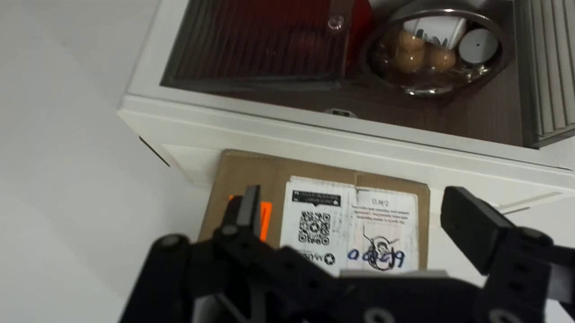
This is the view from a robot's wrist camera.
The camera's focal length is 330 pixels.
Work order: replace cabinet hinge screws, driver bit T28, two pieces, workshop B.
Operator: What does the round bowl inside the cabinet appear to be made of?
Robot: It appears to be made of shiny metal.
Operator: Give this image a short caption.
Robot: Gripper by a labelled box and white cabinet
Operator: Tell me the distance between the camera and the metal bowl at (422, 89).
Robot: 59.5 centimeters
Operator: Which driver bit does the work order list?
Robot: The work order lists driver bit T28.
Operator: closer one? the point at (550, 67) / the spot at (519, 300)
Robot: the spot at (519, 300)
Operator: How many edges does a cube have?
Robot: Twelve edges
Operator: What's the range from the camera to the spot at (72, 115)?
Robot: 68.6 centimeters
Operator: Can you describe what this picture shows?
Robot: A black gripper reaches toward a brown cardboard box with white labels, next to a white cabinet with ribbed glass panels and a shiny round bowl holding small items inside.
